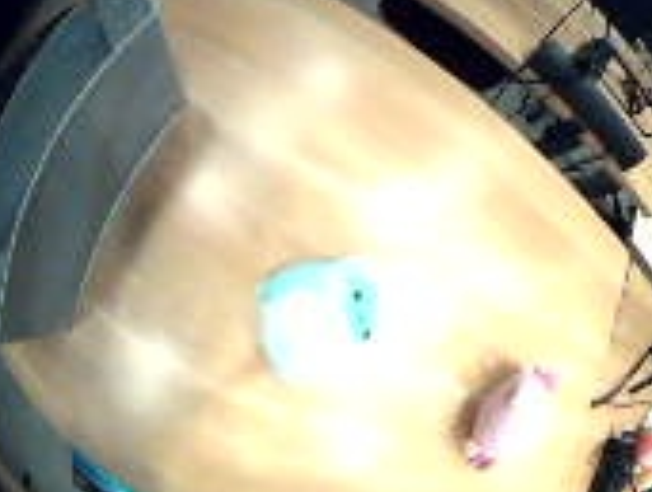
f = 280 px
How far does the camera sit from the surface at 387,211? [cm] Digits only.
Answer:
36.9
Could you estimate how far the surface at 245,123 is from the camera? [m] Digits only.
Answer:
0.374
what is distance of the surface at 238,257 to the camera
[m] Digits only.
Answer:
0.350
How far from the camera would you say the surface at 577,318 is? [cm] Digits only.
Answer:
36.4
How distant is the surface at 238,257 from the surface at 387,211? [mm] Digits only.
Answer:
186
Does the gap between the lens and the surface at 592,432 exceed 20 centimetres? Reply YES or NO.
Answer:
YES
